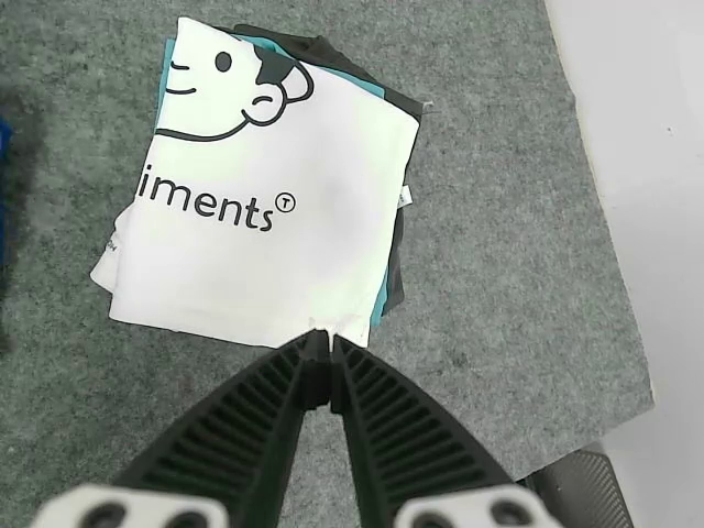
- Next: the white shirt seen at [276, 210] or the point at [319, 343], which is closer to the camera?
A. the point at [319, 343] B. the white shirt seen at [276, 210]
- A.
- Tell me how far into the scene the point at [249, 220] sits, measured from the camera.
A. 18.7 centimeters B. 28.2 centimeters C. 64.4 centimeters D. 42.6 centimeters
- B.
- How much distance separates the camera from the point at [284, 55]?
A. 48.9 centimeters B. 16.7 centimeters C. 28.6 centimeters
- C.
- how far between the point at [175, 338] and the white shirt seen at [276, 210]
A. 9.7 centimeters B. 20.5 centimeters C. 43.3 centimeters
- A.
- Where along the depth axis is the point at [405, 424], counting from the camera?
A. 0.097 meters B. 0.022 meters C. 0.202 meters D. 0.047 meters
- A.
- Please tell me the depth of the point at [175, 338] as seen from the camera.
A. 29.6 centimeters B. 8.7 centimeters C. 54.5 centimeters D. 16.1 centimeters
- A.
